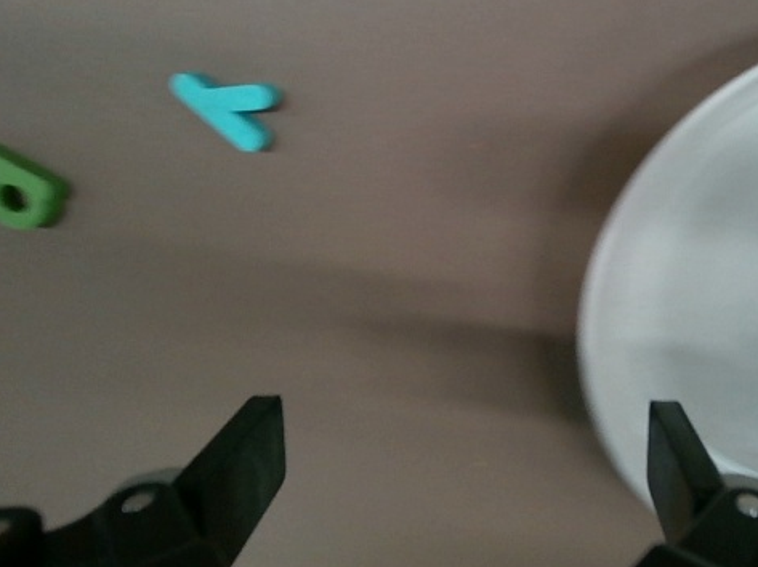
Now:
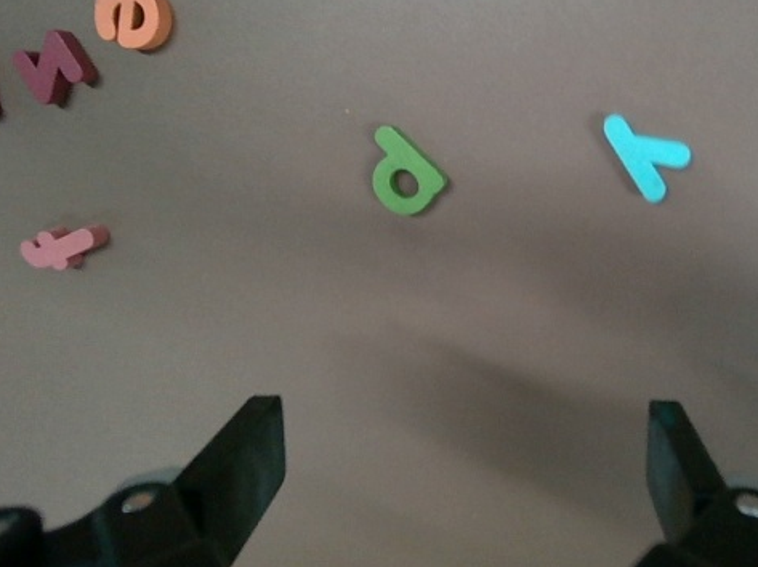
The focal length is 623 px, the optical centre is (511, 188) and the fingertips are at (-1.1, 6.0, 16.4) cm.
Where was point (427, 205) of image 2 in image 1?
[46, 213]
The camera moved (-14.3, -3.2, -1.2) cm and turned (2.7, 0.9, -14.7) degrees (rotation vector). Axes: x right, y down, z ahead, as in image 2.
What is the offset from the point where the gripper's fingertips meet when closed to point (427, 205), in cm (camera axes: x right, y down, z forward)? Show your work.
Same point in image 1: (46, 213)
Lens distortion: small
Without the rotation = (46, 213) rotated by (-2.7, -0.9, 14.7) degrees = (37, 121)
Parallax in x = 37 - 427 = -390 px
Pixels from centre = 37 - 511 = -474 px
Depth = (focal length * move right - pixels from centre * move ahead) / parallax = (623 * (-14.3) - (-474) * (-1.2)) / (-390) = (-8908.9 - 568.8) / (-390) = -9477.7 / (-390) = 24.3 cm
Right of the camera = (x - centre x) * depth / focal length = (427 - 511) * 24.3 / 623 = -3.3 cm
Down from the camera = (y - centre y) * depth / focal length = (205 - 188) * 24.3 / 623 = 0.7 cm
Offset = (right, down, depth) - fingertips = (-3.3, 0.7, 24.3) - (-1.1, 6.0, 16.4) = (-2.2, -5.3, 7.9) cm
Would the fingertips close on that exact spot? no
